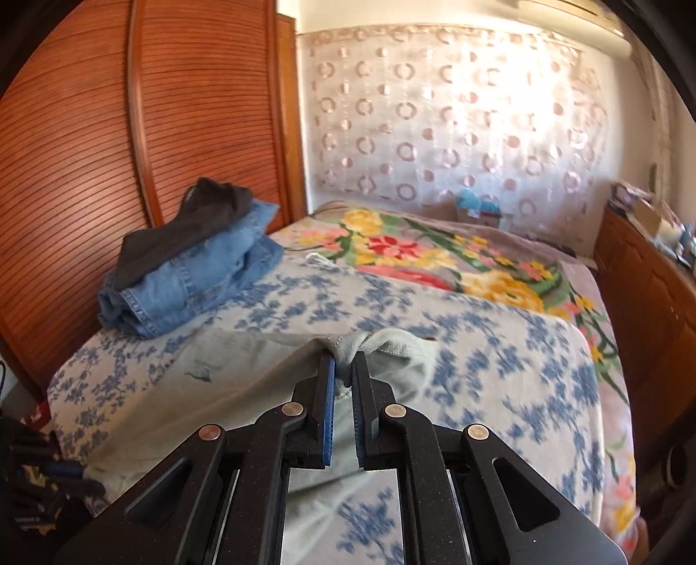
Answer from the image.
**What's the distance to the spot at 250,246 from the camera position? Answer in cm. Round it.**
It's 36 cm away.

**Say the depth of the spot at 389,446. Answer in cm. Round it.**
Depth: 7 cm.

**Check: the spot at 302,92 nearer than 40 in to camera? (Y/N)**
N

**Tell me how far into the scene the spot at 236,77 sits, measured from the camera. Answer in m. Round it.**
I'd estimate 0.78 m.

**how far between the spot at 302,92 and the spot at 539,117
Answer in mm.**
I'd say 1809 mm.

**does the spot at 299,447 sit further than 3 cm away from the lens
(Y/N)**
Y

